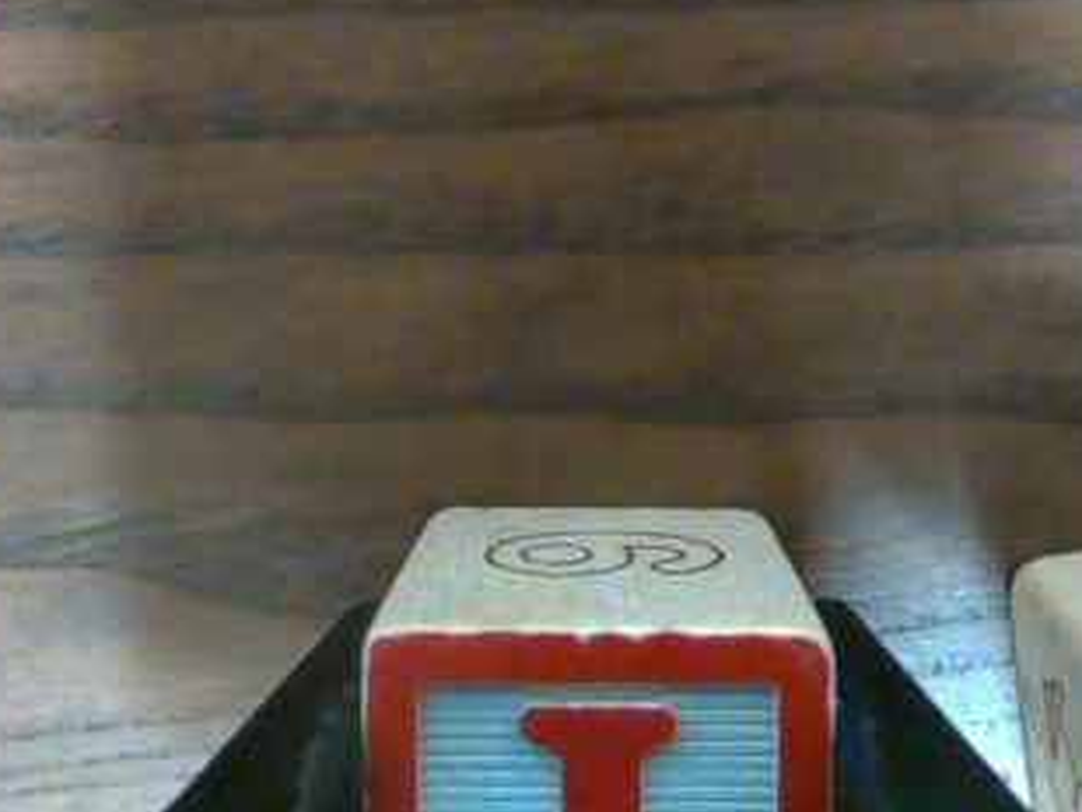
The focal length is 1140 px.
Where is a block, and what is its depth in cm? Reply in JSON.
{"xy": [593, 642], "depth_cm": 7.2}
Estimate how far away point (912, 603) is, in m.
0.101
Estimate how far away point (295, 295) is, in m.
0.098
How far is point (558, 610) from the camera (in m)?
0.076
